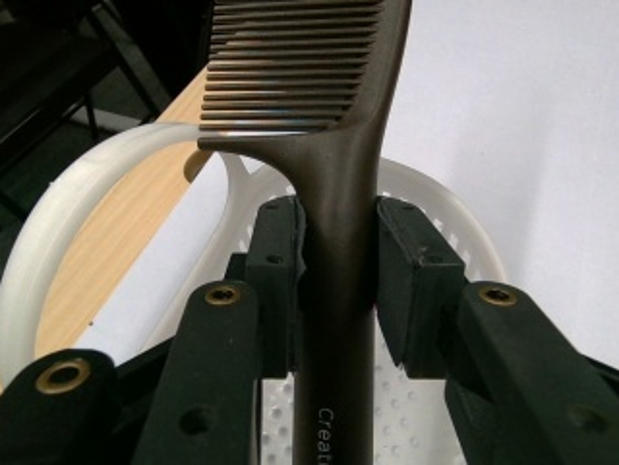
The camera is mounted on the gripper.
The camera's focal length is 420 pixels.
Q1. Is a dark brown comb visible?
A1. yes

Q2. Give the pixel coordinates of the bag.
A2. No bag in view, so I can't say.

